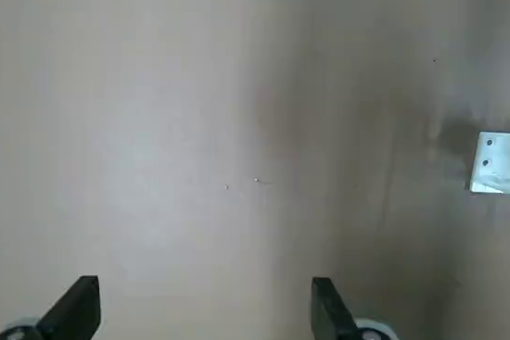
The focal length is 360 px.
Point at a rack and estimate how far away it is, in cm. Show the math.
Position in the image: (498, 163)
Edge pixels: (495, 192), (499, 131)
Span in pixels = sqrt((499 - 495)**2 + (192 - 131)**2) = 61 px
Actual span ~ 10.1 cm
Distance from the camera = focal length * actual span / span in pixels = 360 * 10.1 / 61 = 59.6 cm
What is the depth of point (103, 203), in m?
0.60
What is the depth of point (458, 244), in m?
0.62
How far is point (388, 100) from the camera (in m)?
0.57
